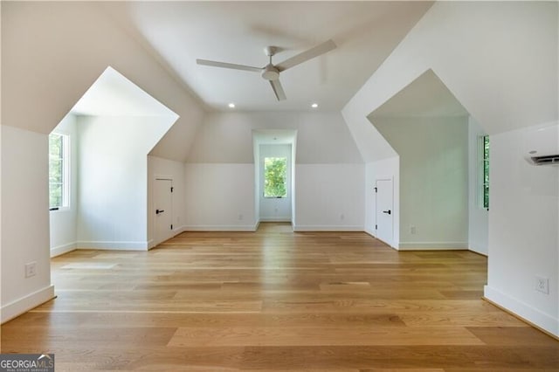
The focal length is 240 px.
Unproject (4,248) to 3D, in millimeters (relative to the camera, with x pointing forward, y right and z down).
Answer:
(2025, -2304, 524)

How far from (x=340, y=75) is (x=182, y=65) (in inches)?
82.2

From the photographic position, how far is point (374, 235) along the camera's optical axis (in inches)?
208

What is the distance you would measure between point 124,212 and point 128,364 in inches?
132

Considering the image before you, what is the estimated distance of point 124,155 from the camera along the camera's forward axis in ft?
13.9

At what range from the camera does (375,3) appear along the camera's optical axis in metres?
1.99

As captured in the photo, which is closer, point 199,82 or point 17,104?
point 17,104

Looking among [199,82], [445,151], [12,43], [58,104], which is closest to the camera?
[12,43]

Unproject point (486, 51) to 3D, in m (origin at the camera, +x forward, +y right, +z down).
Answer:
(1.85, 1.59, -1.04)

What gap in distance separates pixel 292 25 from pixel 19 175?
2.82 metres

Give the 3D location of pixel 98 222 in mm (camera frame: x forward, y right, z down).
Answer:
(4312, -3236, 647)

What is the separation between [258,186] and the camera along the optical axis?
25.4 ft

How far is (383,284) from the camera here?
9.14ft

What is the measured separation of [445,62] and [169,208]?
5.12 meters

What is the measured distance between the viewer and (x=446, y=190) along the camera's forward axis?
4.25m

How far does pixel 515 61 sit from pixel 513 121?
1.86ft

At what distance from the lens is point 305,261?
3.63 m

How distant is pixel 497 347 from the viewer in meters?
1.71

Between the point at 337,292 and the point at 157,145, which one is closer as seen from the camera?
the point at 337,292

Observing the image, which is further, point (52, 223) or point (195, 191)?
point (195, 191)

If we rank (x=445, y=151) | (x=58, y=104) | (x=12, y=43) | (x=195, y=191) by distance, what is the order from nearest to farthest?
(x=12, y=43) → (x=58, y=104) → (x=445, y=151) → (x=195, y=191)

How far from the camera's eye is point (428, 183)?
4.26 meters

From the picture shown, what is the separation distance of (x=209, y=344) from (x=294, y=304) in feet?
2.84
